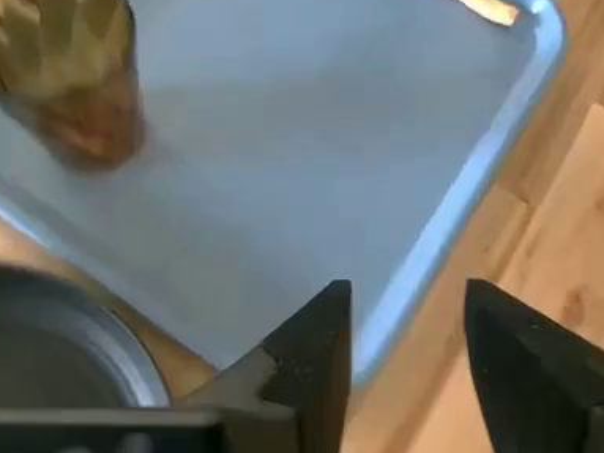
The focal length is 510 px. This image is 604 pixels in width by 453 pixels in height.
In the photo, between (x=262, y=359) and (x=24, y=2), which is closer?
(x=262, y=359)

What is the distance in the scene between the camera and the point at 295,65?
0.42 metres

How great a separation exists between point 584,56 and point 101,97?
444 millimetres

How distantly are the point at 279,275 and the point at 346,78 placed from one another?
7.02 inches

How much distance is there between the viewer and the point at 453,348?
36.8 centimetres

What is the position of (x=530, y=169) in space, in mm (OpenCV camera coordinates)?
(200, -50, 425)

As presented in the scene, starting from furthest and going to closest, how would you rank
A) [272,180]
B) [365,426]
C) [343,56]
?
1. [343,56]
2. [272,180]
3. [365,426]

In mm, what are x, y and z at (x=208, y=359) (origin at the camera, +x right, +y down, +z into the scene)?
(-56, 82, 327)

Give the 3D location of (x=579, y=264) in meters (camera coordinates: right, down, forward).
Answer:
(0.232, 0.032, 0.401)

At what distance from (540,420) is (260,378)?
40 millimetres

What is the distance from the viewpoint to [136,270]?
0.36m

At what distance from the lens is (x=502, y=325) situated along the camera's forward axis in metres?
0.08

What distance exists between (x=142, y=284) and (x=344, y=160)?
0.17 metres

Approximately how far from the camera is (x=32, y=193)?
0.36 meters

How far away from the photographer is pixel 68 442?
0.127ft

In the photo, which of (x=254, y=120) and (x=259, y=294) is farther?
(x=254, y=120)

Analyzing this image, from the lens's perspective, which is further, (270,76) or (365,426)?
(270,76)

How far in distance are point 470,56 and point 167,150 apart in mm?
280

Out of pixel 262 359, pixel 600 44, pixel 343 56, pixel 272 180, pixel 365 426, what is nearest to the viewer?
pixel 262 359

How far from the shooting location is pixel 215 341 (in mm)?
339

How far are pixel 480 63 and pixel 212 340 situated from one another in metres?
0.33

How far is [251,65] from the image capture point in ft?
1.38

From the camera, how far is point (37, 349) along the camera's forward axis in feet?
1.09
